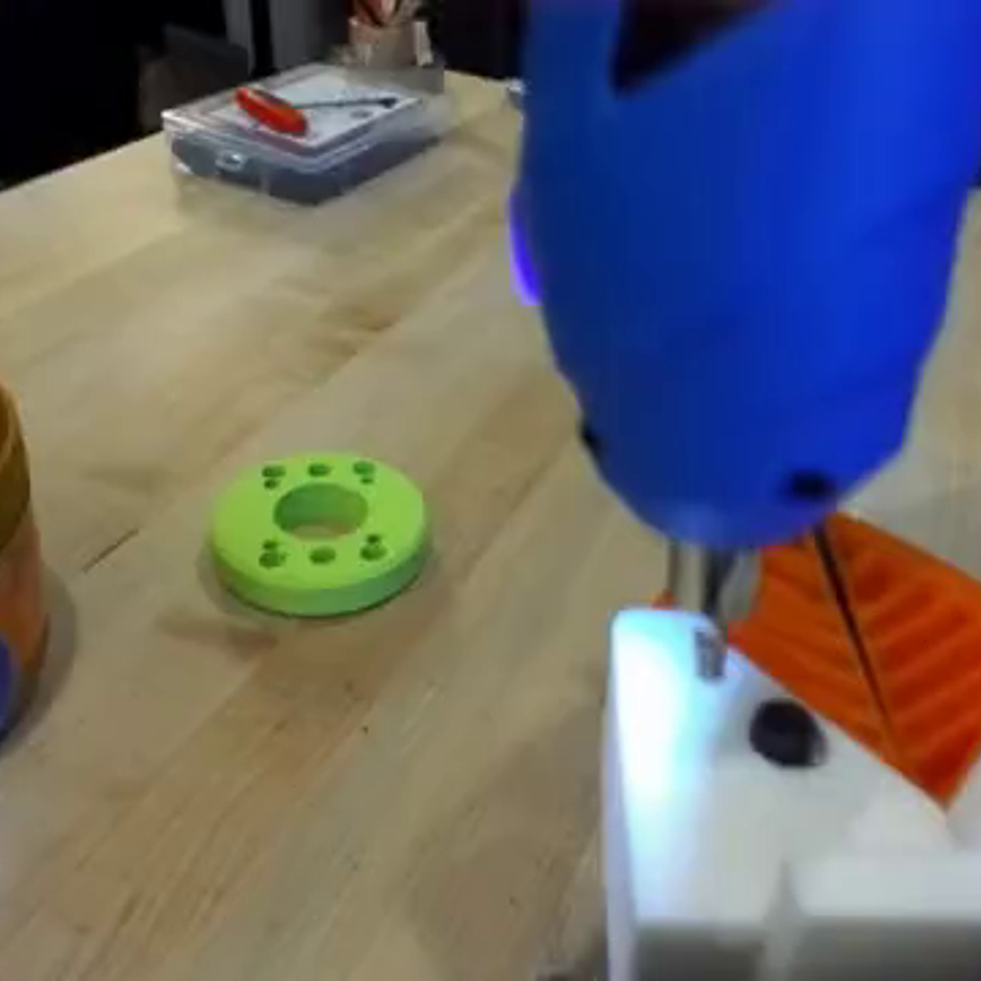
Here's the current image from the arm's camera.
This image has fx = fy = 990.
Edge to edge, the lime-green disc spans 8.4 centimeters.
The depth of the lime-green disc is 42.6 centimeters.
